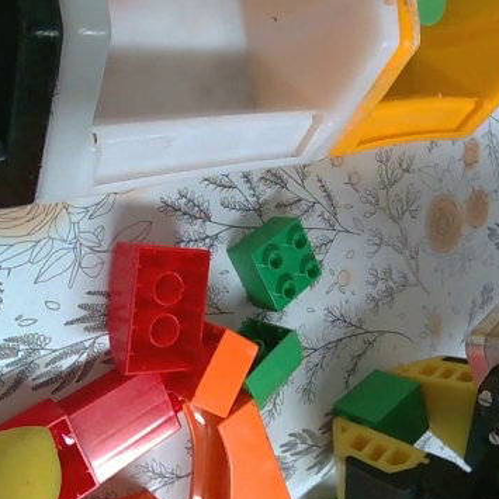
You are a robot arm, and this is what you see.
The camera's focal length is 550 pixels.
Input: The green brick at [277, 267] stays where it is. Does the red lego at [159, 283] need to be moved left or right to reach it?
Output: Right.
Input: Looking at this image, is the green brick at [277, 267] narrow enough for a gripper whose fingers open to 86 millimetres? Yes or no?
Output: Yes.
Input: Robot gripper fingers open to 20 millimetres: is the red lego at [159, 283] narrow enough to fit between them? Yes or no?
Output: No.
